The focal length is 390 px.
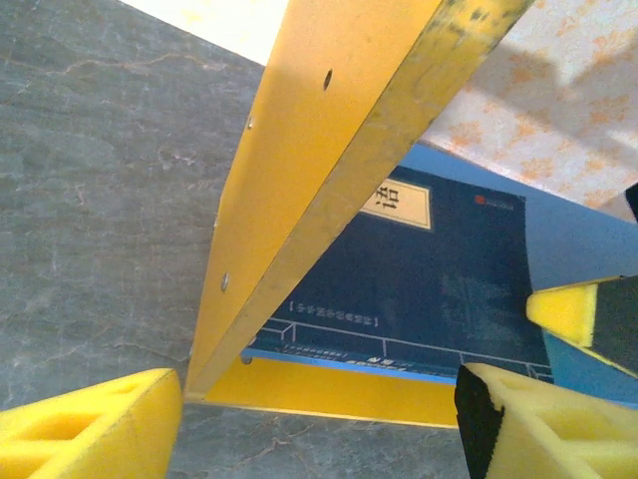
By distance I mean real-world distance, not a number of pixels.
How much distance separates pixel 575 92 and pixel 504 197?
0.377 metres

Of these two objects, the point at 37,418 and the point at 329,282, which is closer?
the point at 37,418

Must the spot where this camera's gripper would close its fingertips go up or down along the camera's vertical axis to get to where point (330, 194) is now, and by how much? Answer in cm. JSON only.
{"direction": "up", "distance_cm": 4.6}

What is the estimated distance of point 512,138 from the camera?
601mm

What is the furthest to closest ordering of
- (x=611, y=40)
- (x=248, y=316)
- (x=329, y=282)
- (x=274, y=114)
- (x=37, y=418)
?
(x=611, y=40), (x=329, y=282), (x=274, y=114), (x=248, y=316), (x=37, y=418)

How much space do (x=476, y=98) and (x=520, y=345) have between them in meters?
0.432

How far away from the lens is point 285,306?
186mm

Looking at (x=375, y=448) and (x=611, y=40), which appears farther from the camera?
(x=611, y=40)

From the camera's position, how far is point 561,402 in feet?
0.230

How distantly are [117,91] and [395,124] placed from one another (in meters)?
0.439

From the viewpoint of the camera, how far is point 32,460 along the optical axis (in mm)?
59

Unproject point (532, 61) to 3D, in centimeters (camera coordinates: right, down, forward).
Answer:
(28.5, -23.3, 50.5)

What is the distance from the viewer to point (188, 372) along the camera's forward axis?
292mm

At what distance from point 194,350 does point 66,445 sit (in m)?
0.241

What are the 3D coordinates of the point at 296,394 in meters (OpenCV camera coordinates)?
(-0.015, 0.127, 0.323)

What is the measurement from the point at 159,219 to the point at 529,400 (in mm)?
351

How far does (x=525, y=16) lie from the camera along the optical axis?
0.464 m

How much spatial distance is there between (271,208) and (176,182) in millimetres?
285

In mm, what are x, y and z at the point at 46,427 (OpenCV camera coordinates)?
(-49, 34, 71)

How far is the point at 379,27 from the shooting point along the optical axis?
0.260ft

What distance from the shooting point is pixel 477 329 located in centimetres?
22.7

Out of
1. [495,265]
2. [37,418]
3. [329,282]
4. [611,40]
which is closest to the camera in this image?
[37,418]

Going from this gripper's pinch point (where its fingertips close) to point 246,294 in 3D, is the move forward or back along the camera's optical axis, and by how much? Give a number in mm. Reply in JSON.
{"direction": "forward", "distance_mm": 54}

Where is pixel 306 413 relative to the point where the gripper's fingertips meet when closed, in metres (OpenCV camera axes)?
(-0.007, 0.108, 0.229)

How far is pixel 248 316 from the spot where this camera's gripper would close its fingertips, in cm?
6.8

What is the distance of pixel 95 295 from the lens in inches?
12.17

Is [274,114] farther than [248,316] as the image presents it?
Yes
